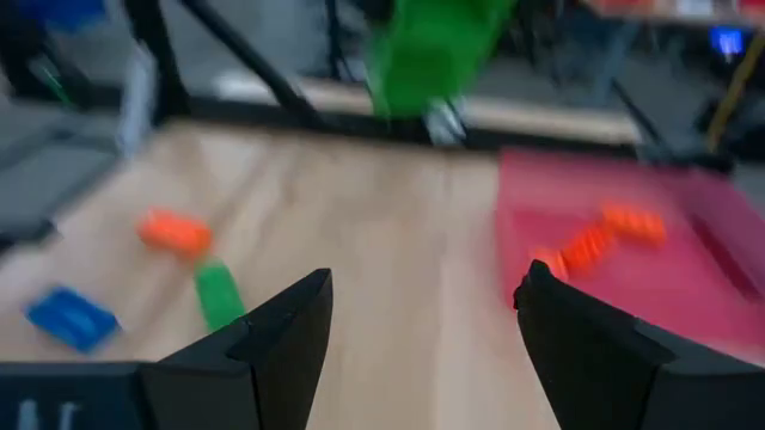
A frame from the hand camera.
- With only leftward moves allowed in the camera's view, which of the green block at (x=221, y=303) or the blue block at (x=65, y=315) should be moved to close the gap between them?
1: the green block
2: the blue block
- 1
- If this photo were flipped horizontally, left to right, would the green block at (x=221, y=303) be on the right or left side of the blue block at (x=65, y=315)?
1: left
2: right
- 1
